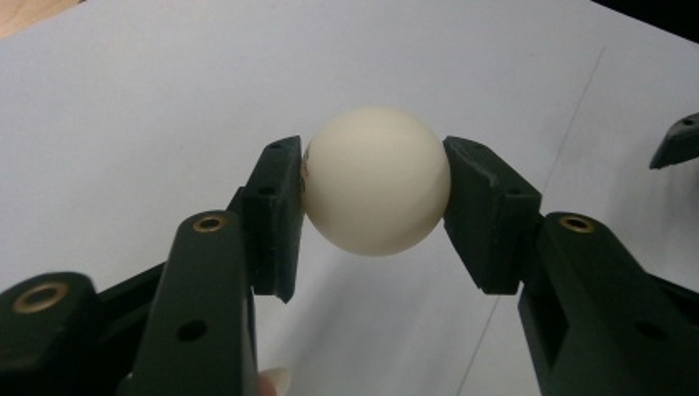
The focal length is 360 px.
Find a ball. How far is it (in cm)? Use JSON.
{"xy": [378, 179], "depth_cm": 9.8}
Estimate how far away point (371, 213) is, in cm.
10.0
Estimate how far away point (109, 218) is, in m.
0.155
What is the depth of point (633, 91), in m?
0.253
